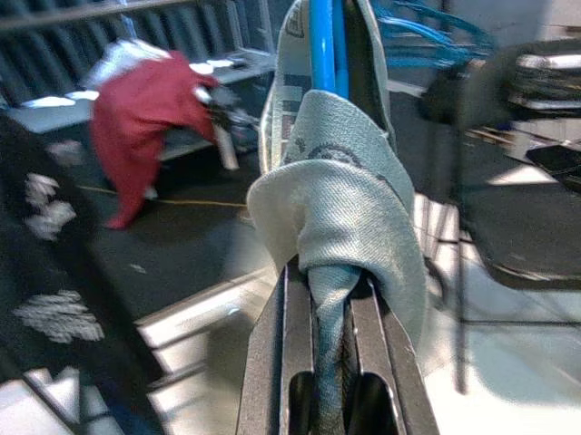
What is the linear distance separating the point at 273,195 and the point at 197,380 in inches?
36.71

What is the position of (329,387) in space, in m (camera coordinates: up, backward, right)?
(-0.035, -0.075, 0.007)

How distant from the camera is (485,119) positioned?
0.807 metres

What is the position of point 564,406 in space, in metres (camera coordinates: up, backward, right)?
(-0.425, -0.818, 0.597)

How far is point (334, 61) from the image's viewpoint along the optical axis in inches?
4.67

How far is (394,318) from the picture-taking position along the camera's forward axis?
77 millimetres

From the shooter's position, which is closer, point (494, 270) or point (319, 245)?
point (319, 245)

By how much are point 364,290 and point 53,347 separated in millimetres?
607

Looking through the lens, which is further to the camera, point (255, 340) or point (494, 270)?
point (494, 270)

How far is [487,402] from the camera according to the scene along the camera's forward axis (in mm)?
848

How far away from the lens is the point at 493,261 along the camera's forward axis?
0.754m

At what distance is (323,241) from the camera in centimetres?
8.4

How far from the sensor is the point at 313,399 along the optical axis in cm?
7.0

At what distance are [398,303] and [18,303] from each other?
0.575 m

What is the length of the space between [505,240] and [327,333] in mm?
826

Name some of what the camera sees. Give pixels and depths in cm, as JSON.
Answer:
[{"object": "cloth", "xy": [337, 209], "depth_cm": 8.5}]

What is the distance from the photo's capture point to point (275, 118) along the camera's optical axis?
0.486ft

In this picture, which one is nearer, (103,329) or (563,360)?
(103,329)
